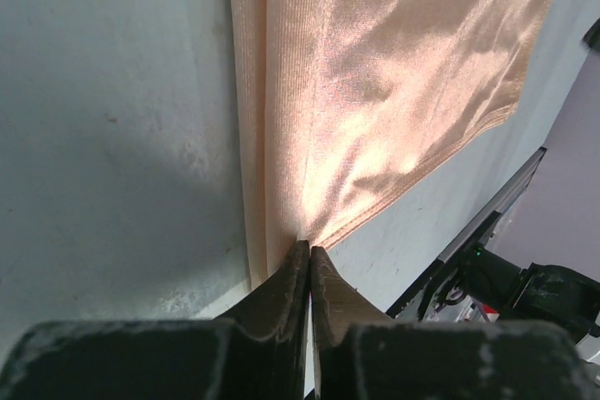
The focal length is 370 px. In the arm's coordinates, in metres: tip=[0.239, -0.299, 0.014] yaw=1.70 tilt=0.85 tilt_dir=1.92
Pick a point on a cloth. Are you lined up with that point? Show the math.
Cloth: at (378, 79)
Where the gripper would land if lowered straight down: (293, 244)
Gap right in the picture ~ 0.048 m
Gap up in the picture ~ 0.055 m
Picture right, in the arm's axes = (cos(yaw), sin(yaw)) = (cos(1.70), sin(1.70)) = (-0.129, 0.992)
Picture up, in the arm's axes = (-sin(yaw), cos(yaw)) = (-0.992, -0.129)
Move = gap right * picture right + gap up * picture up = 0.048 * (-0.129, 0.992) + 0.055 * (-0.992, -0.129) = (-0.061, 0.041) m
Goal = tip + move = (0.239, -0.299) + (-0.061, 0.041) = (0.178, -0.258) m
Distance to move = sqrt((-0.061)**2 + 0.041**2) = 0.073 m
Lined up (within 0.02 m)? 0.073 >= 0.02, so no
